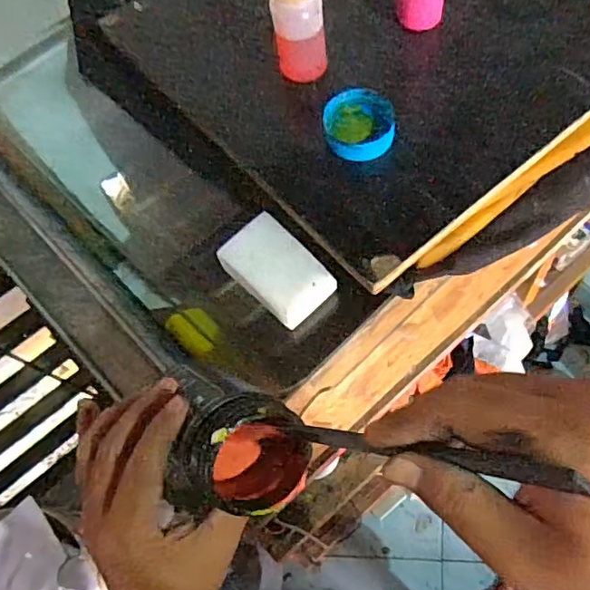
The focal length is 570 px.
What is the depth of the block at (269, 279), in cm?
49.2
